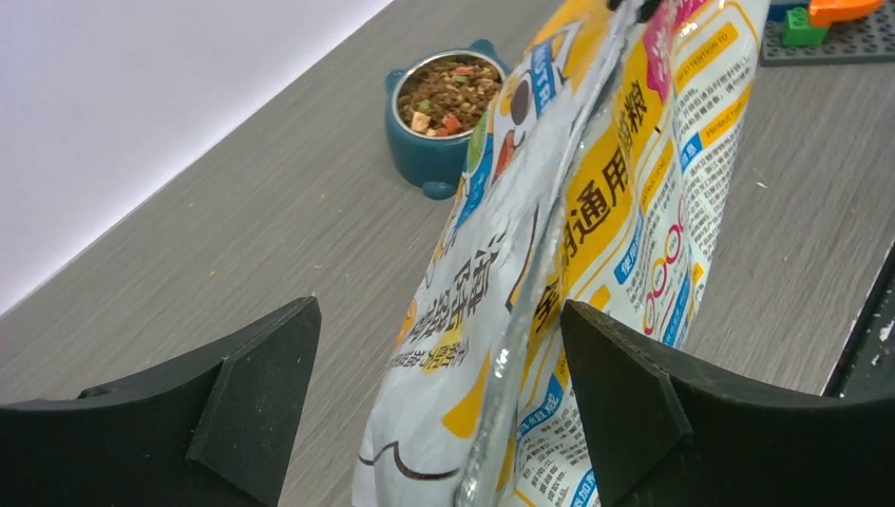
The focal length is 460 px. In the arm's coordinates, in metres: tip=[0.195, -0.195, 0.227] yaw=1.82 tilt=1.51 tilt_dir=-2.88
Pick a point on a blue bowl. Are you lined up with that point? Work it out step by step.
Blue bowl: at (430, 157)
Where the gripper would land if it went straight down: (516, 461)
Gap right in the image ~ -0.053 m
Gap up in the image ~ 0.271 m
Image right, in the arm's axes = (cos(yaw), sin(yaw)) = (cos(1.82), sin(1.82)) = (-0.247, 0.969)
Image up, in the arm's axes = (-sin(yaw), cos(yaw)) = (-0.969, -0.247)
Move = gap right * image right + gap up * image up = -0.053 * (-0.247, 0.969) + 0.271 * (-0.969, -0.247) = (-0.250, -0.118) m
Goal = tip + move = (0.195, -0.195) + (-0.250, -0.118) = (-0.055, -0.313) m
Distance to move = sqrt((-0.250)**2 + (-0.118)**2) = 0.276 m
Lined up (within 0.02 m)? 0.276 >= 0.02, so no
